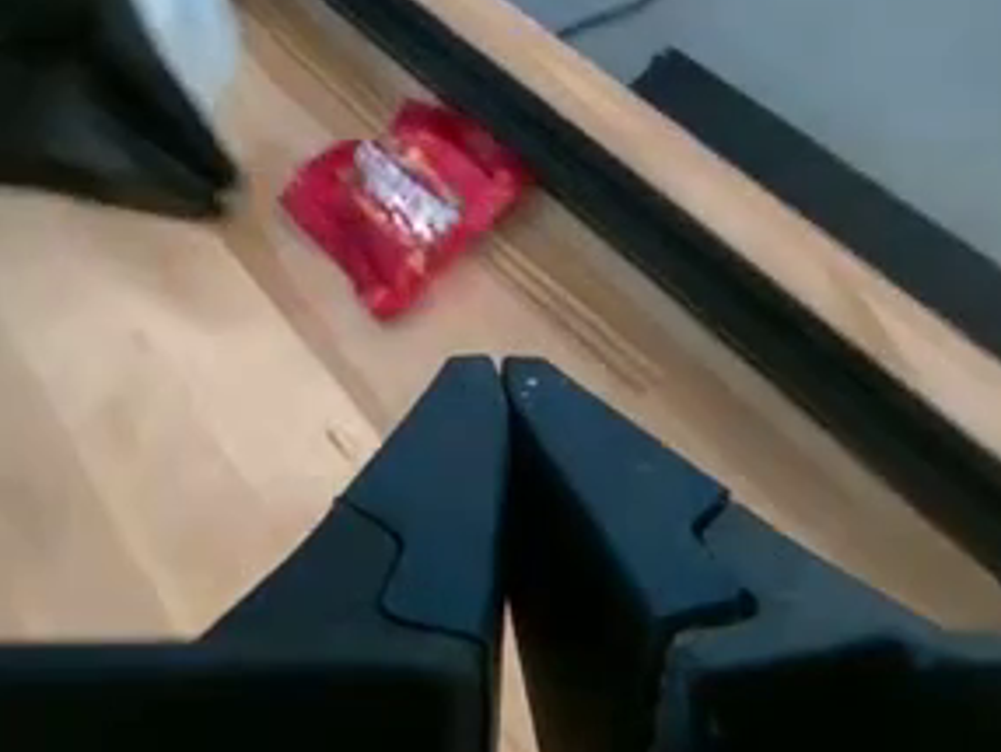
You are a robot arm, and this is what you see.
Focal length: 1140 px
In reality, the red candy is 0.066 metres wide.
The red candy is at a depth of 0.389 metres.
